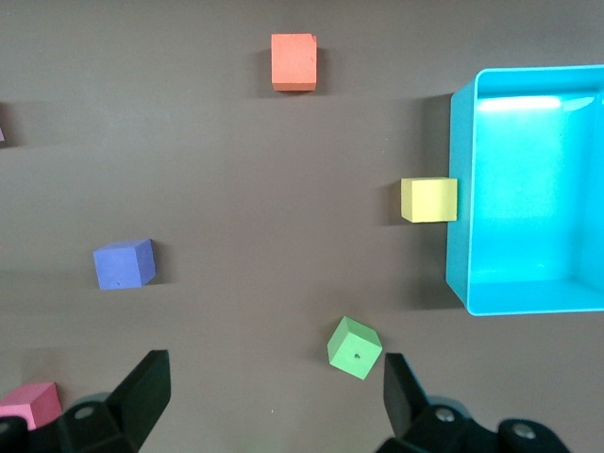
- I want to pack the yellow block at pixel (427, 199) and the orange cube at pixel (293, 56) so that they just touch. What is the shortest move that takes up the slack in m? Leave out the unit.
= 0.179
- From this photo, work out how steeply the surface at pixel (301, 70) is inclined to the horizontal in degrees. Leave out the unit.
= 8
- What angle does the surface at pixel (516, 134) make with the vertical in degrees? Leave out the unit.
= 89
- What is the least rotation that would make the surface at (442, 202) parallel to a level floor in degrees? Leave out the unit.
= 2
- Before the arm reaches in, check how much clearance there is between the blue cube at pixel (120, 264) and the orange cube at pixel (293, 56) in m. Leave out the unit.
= 0.297
